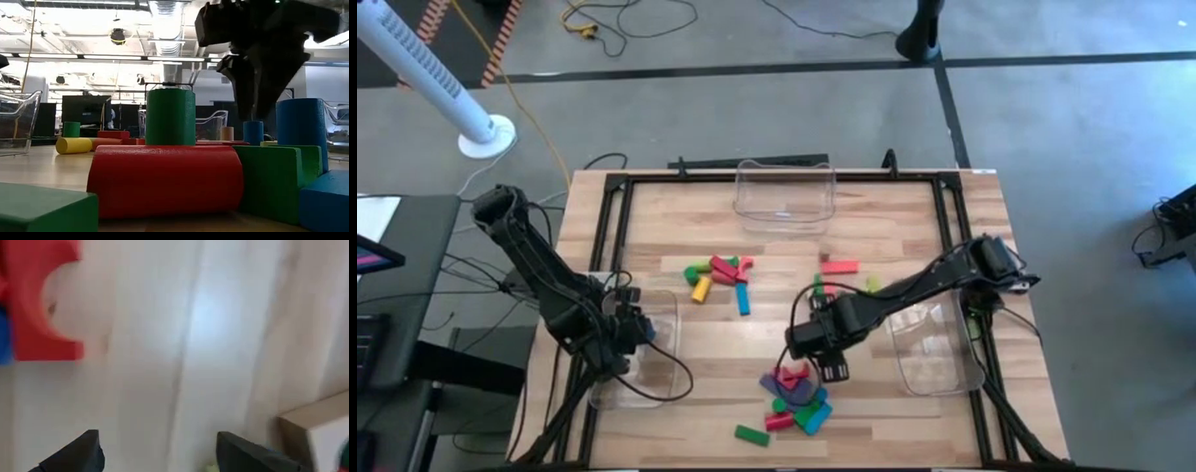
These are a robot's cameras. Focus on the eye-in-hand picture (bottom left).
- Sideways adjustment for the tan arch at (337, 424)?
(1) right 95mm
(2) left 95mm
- (1) right 95mm
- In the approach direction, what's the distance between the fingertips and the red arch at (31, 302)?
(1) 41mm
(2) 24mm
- (1) 41mm
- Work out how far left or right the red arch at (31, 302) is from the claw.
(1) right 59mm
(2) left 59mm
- (2) left 59mm
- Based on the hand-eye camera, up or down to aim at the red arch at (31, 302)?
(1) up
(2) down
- (1) up
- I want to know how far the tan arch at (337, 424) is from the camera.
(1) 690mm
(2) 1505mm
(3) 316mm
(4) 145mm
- (4) 145mm
